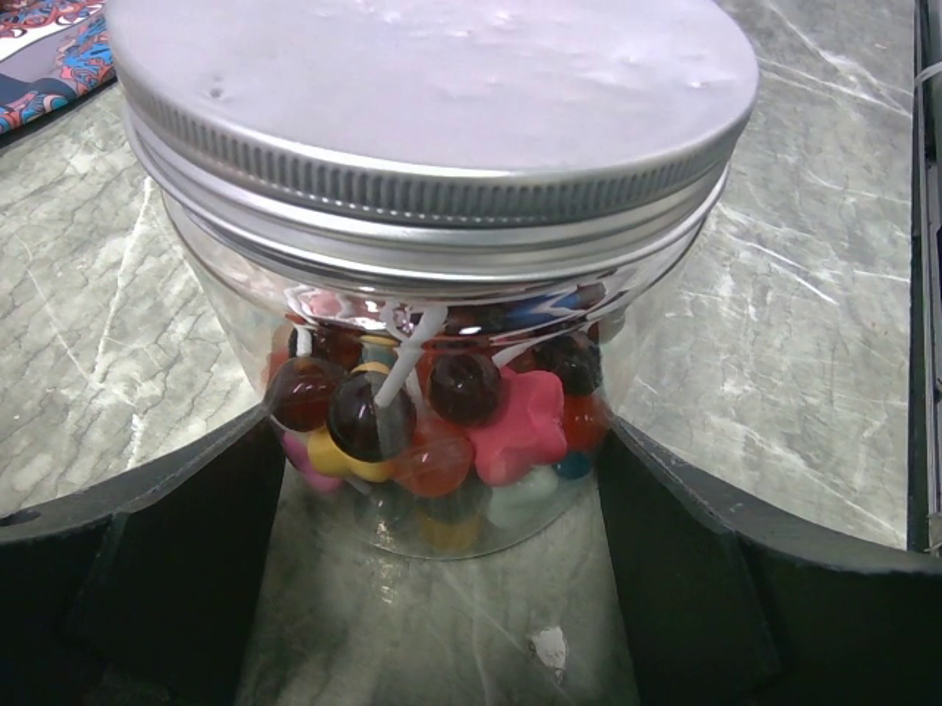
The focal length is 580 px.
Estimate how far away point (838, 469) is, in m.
0.153
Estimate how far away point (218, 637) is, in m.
0.106
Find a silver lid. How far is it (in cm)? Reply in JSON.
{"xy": [404, 116], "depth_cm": 5.5}
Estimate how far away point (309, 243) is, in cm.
5.7
